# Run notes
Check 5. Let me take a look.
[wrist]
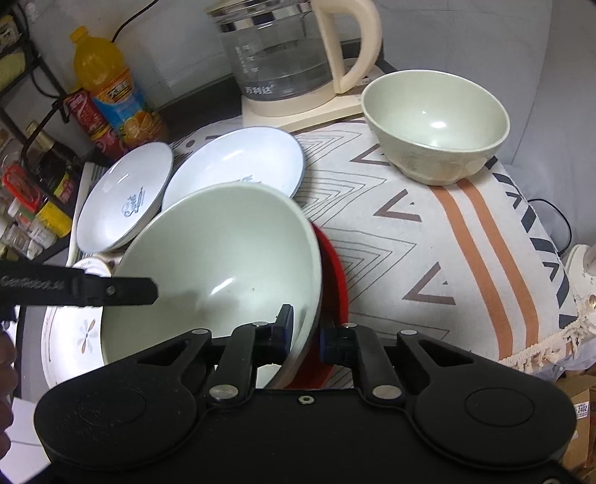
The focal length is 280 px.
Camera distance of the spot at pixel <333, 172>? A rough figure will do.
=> 297 mm.
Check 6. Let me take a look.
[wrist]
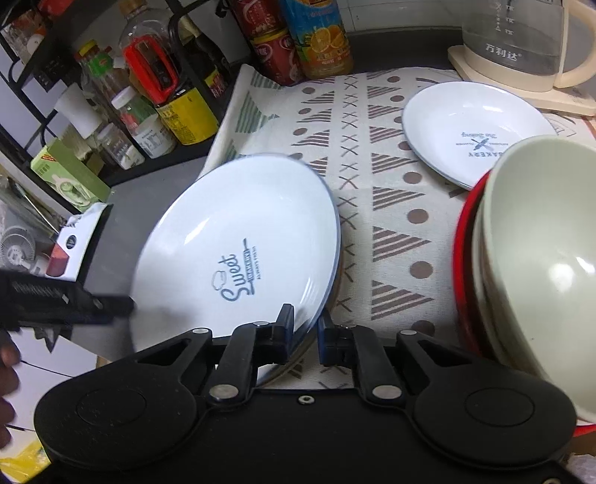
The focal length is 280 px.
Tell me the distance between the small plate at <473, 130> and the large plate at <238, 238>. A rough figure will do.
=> 261 mm.
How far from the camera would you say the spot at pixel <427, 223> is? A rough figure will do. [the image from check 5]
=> 241 mm.
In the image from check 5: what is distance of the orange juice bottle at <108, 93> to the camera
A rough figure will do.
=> 297 mm.
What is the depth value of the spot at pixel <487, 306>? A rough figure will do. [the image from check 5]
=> 195 mm.
